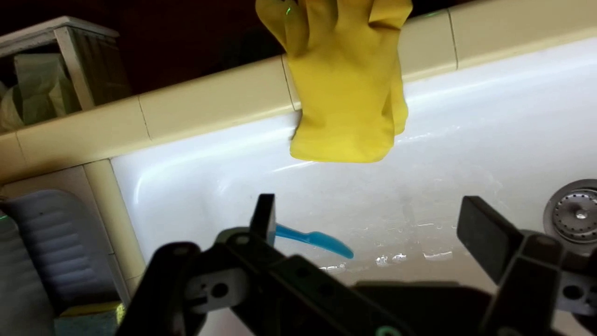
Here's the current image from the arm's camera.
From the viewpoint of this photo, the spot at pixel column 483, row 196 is 50.8 cm away.
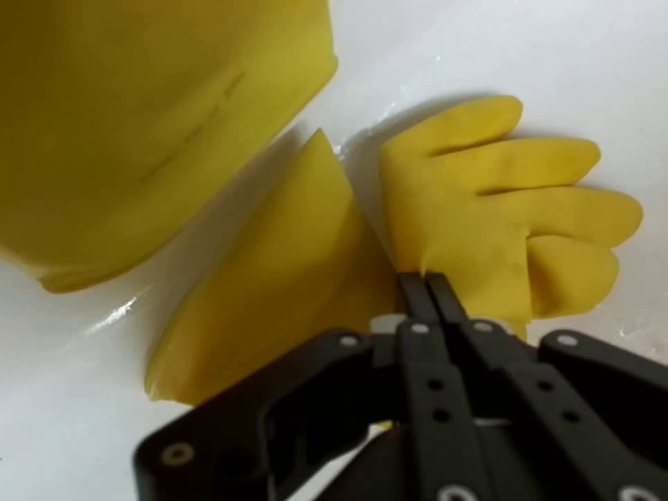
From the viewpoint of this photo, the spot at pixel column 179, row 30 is 11.6 cm away.
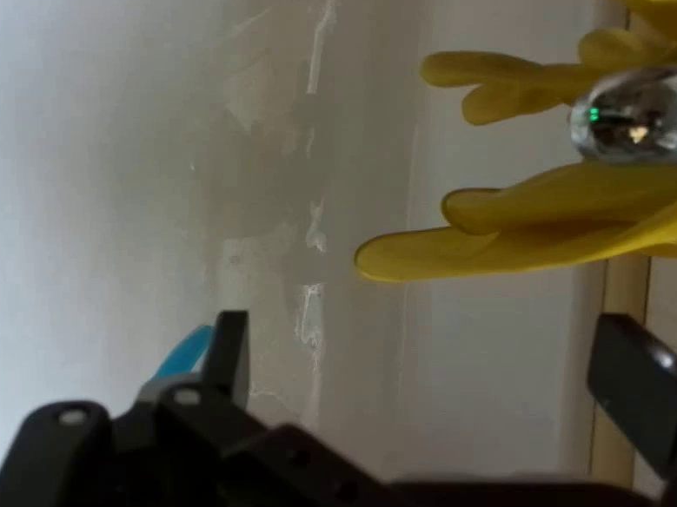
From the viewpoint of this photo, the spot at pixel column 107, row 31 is 46.5 cm away.
